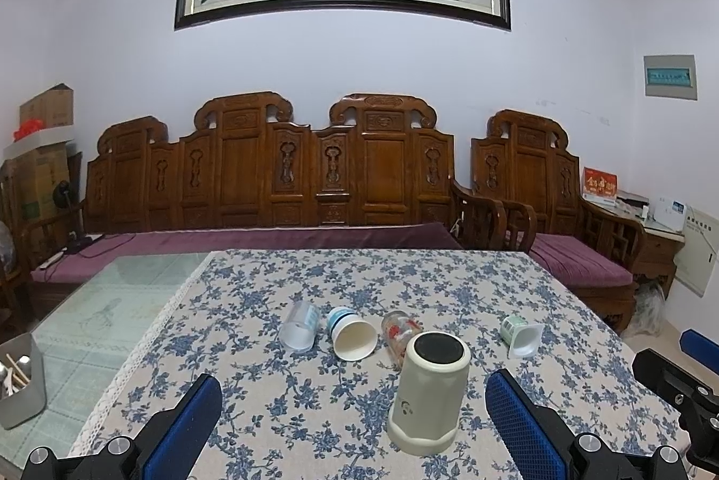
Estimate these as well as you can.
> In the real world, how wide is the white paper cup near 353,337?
Somewhere near 91mm.
